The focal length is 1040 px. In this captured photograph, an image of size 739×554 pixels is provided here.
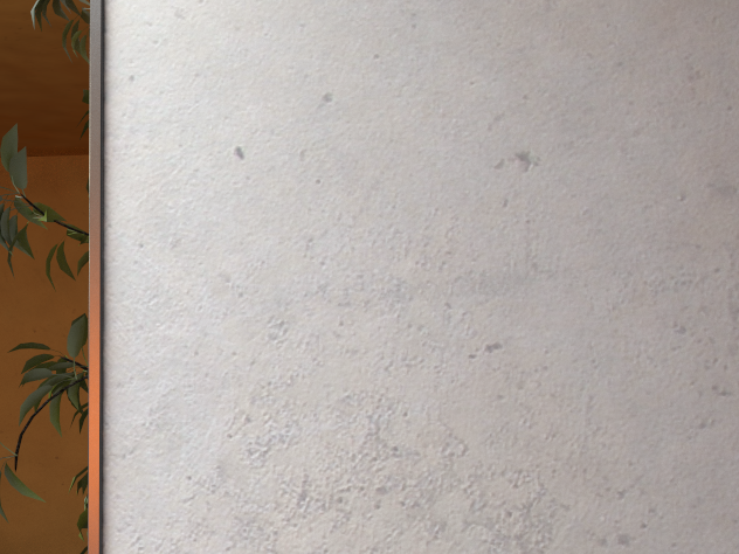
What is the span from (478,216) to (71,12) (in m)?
3.51

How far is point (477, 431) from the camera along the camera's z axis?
153cm

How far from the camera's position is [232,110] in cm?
159

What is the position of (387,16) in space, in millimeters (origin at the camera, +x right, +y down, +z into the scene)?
(28, -397, 1591)

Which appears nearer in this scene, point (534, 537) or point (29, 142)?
point (534, 537)

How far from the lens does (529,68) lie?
1569 mm

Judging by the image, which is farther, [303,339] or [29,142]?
[29,142]

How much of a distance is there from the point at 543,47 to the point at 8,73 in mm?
4500

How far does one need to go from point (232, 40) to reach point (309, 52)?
12 cm

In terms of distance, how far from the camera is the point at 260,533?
5.03ft

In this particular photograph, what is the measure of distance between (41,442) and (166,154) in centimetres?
626

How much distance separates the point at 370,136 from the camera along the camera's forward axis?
158cm

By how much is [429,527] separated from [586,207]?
1.73 feet

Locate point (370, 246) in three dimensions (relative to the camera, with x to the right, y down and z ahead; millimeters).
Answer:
(1, -46, 1561)

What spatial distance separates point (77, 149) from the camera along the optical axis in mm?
7310

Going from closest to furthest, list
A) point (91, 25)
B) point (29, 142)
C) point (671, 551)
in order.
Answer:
point (671, 551) → point (91, 25) → point (29, 142)

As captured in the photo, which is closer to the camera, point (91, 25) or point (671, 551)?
point (671, 551)

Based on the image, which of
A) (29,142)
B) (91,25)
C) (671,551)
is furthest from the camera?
(29,142)

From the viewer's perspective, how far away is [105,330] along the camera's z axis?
1.58 m

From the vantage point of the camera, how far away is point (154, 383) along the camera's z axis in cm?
156

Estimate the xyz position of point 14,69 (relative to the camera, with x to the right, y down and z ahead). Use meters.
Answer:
(-1.85, -1.08, 5.39)

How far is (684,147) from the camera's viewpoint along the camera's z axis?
154 cm

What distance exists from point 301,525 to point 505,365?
1.26ft
